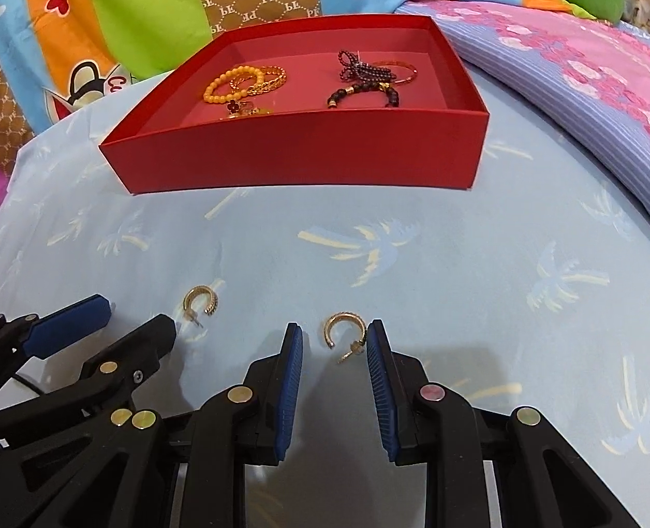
(1) Could you tell me how far apart point [312, 295] and point [555, 313] really are? Give it in centimetres.
Solution: 11.3 cm
(2) Depth estimate for point [259, 388], please. Give it in centimetres.
Solution: 8.5 cm
(3) Could you estimate how far point [453, 233] is from the camera? Give it in centimetres.
Solution: 15.1 cm
(4) Not the pixel distance, the real one: how far is point [155, 238] from point [453, 233]? Give it in centimetres.
Solution: 17.2 cm
(5) How far from the camera would you say point [555, 313] is? Give it in centimetres.
Solution: 11.7 cm
(6) What's the camera's distance to point [155, 238]? Give it in centimetres.
Solution: 17.9 cm
(7) Check if point [312, 295] is closer to camera than point [357, 438].
Solution: no
(8) Need depth of point [117, 168] from the camera. Give it in centimetres.
Solution: 18.7 cm
